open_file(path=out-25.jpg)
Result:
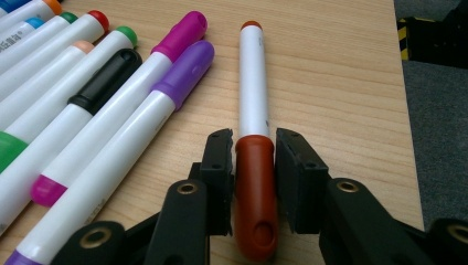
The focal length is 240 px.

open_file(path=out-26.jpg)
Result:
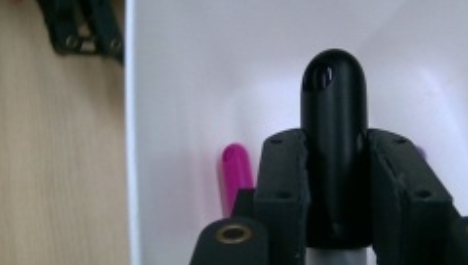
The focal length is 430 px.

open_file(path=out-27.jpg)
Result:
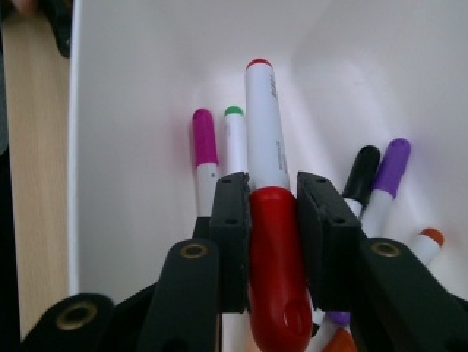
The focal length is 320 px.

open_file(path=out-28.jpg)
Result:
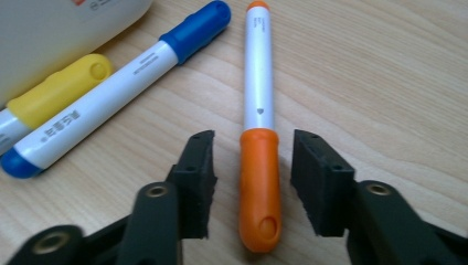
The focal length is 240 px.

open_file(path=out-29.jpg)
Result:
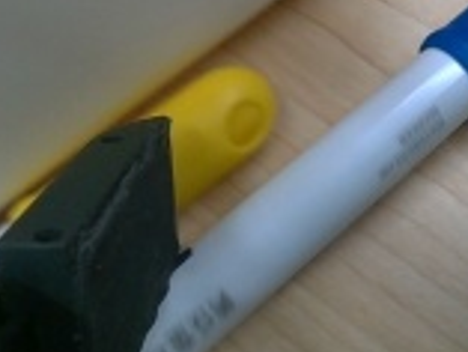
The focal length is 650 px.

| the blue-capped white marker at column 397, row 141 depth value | 10.6 centimetres |
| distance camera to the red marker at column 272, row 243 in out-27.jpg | 8.6 centimetres |
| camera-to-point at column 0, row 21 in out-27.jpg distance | 30.3 centimetres |
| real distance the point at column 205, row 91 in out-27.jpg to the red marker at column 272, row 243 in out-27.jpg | 19.0 centimetres |
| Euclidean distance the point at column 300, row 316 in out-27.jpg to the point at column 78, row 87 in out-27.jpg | 8.7 centimetres |
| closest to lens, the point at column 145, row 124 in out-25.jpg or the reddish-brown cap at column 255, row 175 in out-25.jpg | The reddish-brown cap at column 255, row 175 in out-25.jpg |
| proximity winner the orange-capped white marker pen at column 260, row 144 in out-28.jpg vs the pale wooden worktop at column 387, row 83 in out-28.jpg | The orange-capped white marker pen |
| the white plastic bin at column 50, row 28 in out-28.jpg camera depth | 10.2 centimetres |
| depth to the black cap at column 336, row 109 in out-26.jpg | 9.4 centimetres |
